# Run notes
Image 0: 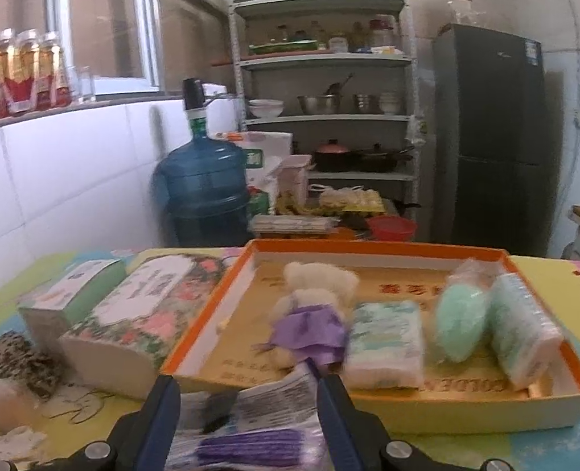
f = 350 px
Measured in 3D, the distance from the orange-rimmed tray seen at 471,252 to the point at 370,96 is 1927 millimeters.
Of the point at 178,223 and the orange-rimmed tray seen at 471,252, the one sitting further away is the point at 178,223.
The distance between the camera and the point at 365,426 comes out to 82 millimeters.
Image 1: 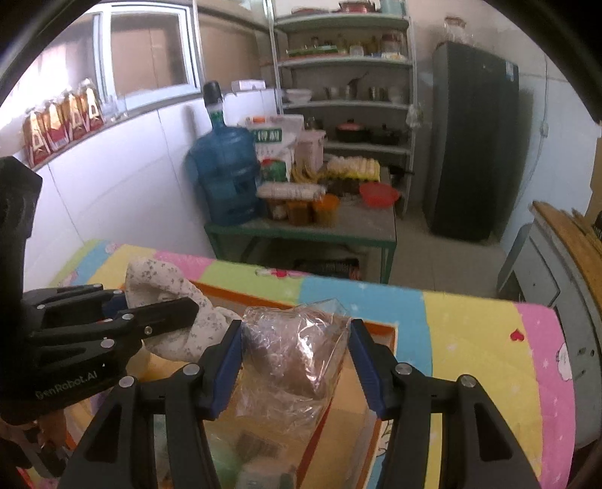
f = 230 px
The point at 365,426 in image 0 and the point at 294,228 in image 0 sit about 973 millimeters from each other.
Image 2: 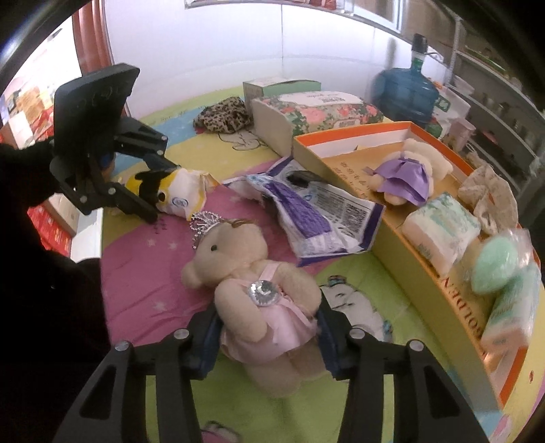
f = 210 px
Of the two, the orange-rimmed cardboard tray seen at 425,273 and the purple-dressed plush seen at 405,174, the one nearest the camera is the orange-rimmed cardboard tray.
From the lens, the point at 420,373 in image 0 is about 206 millimeters away.
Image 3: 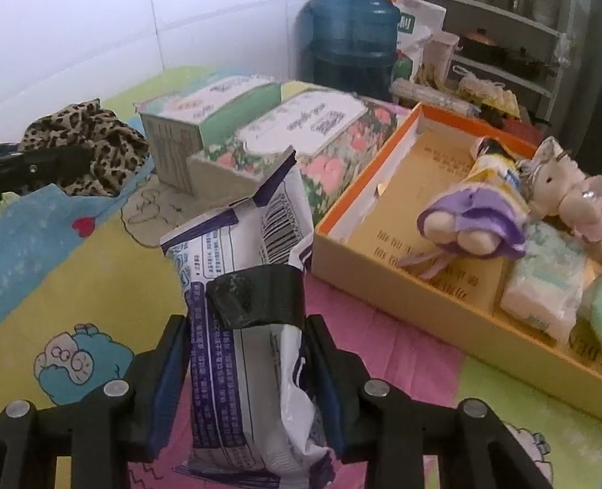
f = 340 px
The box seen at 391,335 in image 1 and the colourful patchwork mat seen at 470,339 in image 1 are 96 millimeters apart.
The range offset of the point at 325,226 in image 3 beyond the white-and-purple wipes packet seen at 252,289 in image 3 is 80 millimeters.
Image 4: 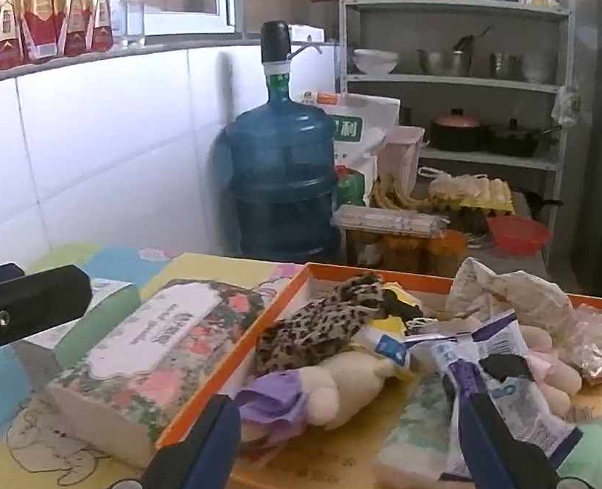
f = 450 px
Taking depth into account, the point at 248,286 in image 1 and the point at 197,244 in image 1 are 806 millimeters apart.
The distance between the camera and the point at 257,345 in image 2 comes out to 82 millimeters.
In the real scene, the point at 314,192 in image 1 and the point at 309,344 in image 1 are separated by 751 millimeters, point to point.
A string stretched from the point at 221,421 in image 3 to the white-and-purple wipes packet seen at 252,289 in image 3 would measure 41 millimeters.
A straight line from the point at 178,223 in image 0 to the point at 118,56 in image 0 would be 623 millimeters long.
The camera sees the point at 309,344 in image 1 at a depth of 98 millimeters.
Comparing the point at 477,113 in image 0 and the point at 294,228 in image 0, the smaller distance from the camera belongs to the point at 294,228 in image 0.
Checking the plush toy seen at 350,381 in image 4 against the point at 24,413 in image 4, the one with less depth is the plush toy seen at 350,381 in image 4.
